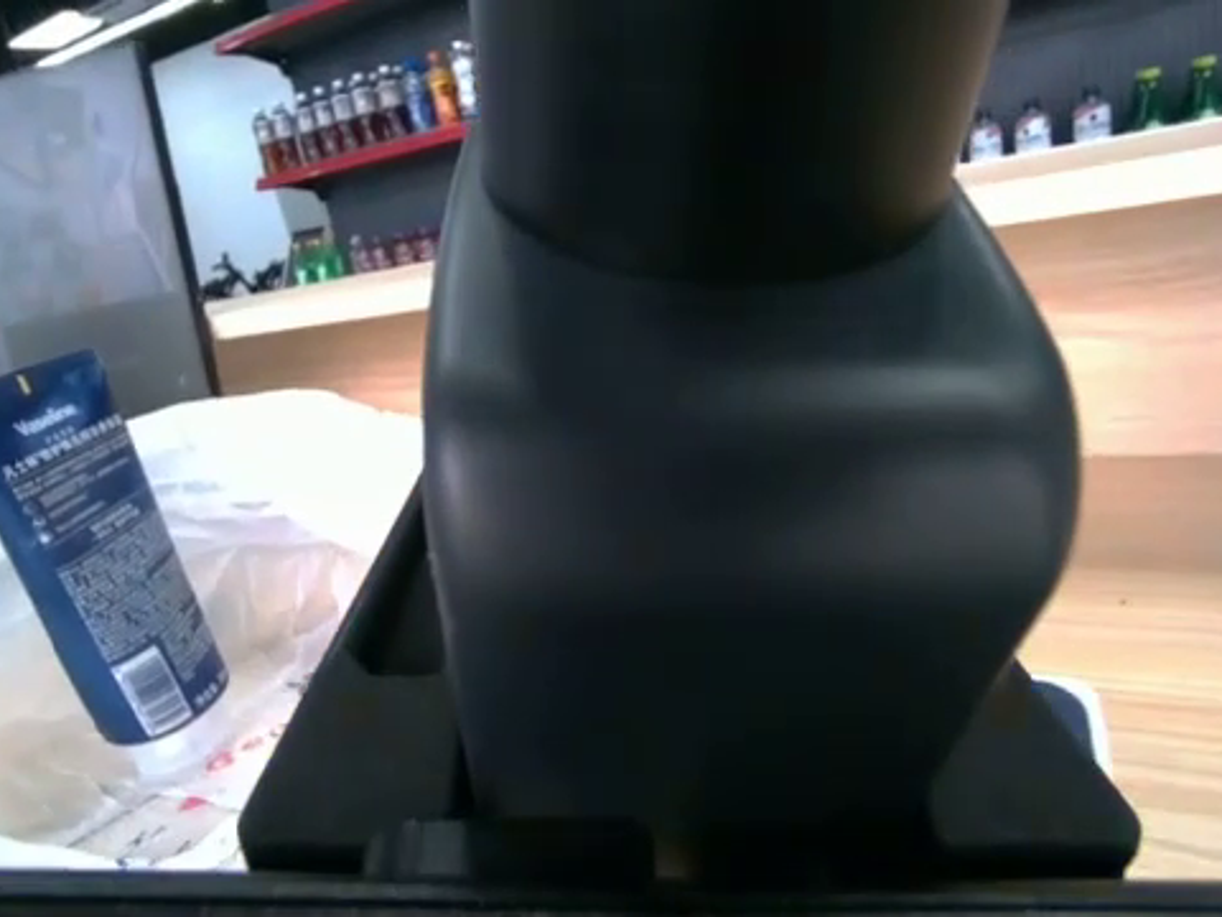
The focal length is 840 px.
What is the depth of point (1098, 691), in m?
0.308
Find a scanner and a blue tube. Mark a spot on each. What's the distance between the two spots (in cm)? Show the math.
Scanner: at (670, 701), depth: about 5.6 cm
Blue tube: at (36, 434), depth: about 33.6 cm
Difference in the image plane: about 22.8 cm
Depth difference = 33.6 - 5.6 = 28.0 cm
Straight-line distance = sqrt(difference in the image plane^2 + depth difference^2) = sqrt(22.8^2 + 28.0^2) = 36.1 cm
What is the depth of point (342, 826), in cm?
6.9
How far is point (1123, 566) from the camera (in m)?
0.372
